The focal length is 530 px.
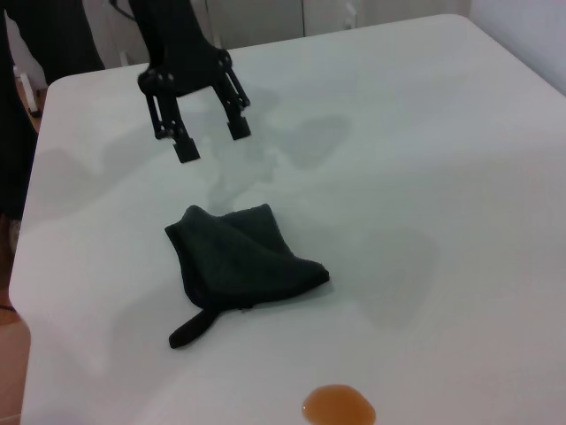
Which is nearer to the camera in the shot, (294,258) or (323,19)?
(294,258)

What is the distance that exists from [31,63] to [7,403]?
1261 mm

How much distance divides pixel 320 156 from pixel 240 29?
1370mm

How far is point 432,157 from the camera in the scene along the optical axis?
0.547m

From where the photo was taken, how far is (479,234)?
1.531ft

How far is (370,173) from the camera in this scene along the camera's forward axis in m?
0.536

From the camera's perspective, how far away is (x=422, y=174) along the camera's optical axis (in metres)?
0.529

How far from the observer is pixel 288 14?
178.3 cm

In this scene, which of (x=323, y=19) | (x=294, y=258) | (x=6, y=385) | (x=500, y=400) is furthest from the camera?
(x=323, y=19)

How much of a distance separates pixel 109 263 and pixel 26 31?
1067 millimetres

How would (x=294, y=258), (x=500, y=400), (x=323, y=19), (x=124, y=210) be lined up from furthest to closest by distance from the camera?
1. (x=323, y=19)
2. (x=124, y=210)
3. (x=294, y=258)
4. (x=500, y=400)

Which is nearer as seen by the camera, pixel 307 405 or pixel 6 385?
pixel 307 405

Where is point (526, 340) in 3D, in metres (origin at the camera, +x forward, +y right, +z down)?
(0.389, 0.171, 0.091)

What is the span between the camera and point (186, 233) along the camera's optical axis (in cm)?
47.7

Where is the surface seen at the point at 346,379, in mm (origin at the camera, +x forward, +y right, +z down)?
(375, 40, 115)

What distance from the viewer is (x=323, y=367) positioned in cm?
38.3

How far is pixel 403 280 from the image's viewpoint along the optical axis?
0.435 meters

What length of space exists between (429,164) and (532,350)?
217 mm

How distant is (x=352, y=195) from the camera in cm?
51.3

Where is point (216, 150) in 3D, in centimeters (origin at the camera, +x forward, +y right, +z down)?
(58.3, -7.9, -7.0)

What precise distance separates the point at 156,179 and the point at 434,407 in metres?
0.347

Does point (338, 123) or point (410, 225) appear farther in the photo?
point (338, 123)

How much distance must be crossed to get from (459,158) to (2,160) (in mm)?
1188
